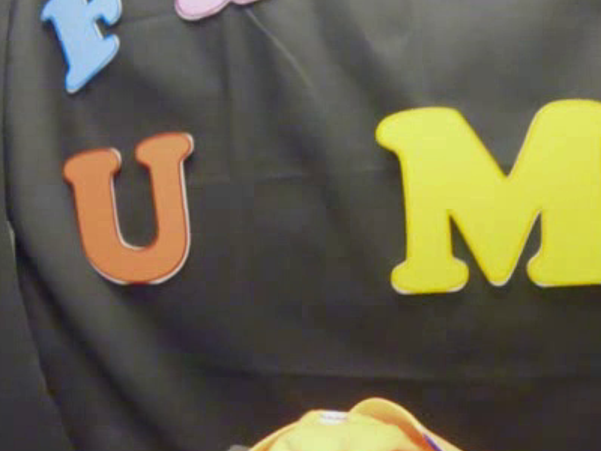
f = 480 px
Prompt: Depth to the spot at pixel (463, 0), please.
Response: The distance between the lens and the spot at pixel (463, 0) is 0.671m.

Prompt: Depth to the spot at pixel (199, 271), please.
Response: The distance between the lens and the spot at pixel (199, 271) is 0.863m.

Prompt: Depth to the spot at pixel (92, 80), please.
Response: The distance between the lens and the spot at pixel (92, 80) is 0.927m.

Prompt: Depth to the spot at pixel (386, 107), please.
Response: The distance between the lens and the spot at pixel (386, 107) is 0.725m.

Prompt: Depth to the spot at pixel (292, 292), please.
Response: The distance between the lens and the spot at pixel (292, 292) is 0.807m.

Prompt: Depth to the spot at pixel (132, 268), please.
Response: The distance between the lens and the spot at pixel (132, 268) is 0.905m.

